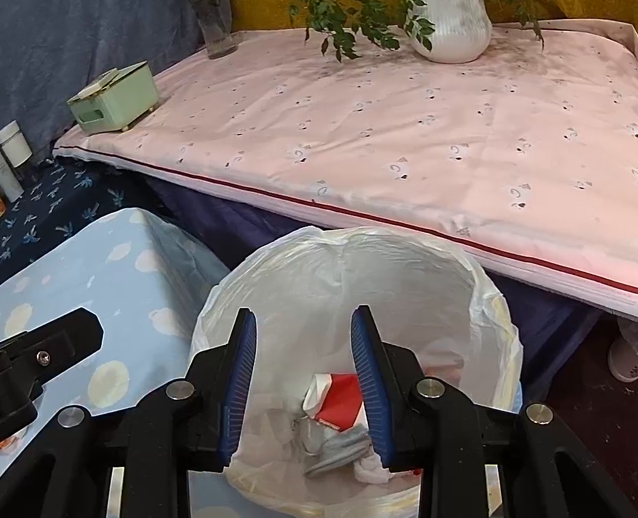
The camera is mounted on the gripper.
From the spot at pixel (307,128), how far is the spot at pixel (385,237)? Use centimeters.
22.6 centimetres

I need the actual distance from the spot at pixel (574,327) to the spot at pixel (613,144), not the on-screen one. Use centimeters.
27.7 centimetres

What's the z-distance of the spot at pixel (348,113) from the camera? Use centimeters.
48.0 centimetres

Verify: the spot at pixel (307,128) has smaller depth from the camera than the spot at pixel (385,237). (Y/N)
N

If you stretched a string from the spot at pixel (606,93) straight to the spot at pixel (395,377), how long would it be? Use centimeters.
58.0 centimetres

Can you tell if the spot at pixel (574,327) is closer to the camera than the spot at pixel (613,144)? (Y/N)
N

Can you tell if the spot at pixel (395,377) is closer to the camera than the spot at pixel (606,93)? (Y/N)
Y

